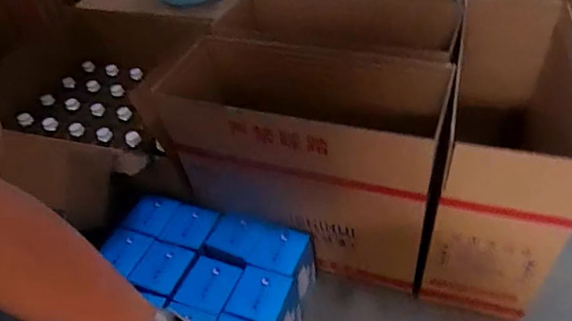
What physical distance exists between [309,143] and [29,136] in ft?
3.29

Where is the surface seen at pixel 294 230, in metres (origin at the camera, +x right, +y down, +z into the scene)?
(0.027, 0.200, 1.249)

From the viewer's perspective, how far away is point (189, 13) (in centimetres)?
156.2

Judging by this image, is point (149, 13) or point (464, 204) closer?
point (464, 204)

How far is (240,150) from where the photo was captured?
1205 mm

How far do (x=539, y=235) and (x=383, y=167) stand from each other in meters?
0.39

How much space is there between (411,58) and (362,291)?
29.87 inches

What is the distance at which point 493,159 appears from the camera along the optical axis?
0.91 meters

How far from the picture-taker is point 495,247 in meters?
1.04

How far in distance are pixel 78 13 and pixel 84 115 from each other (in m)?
0.48

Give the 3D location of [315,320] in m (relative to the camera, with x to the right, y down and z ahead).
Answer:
(0.096, 0.505, 1.387)

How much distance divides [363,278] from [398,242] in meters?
0.31

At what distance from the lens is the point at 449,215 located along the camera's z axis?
1020 millimetres

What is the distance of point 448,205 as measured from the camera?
1003 mm

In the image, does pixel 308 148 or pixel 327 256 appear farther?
pixel 327 256

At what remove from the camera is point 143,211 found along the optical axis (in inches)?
54.20

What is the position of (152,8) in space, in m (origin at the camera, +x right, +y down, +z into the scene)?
(-0.494, -0.566, 1.640)

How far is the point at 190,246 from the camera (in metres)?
1.30

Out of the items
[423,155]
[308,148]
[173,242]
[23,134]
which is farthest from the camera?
[23,134]

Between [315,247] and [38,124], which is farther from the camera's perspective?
[38,124]

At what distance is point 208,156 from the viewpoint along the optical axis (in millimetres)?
1270

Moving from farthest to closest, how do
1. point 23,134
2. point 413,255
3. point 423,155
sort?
point 23,134 → point 413,255 → point 423,155

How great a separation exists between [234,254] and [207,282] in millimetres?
108
